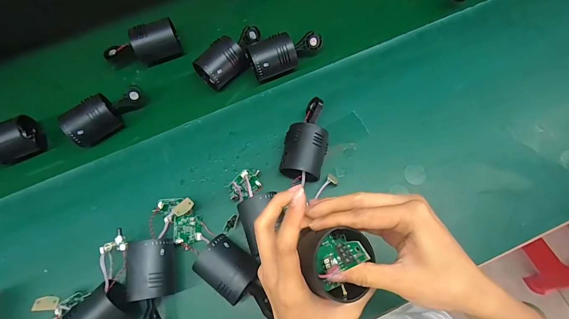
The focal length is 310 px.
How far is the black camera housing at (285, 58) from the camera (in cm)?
47.8
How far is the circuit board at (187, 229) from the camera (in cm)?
40.3
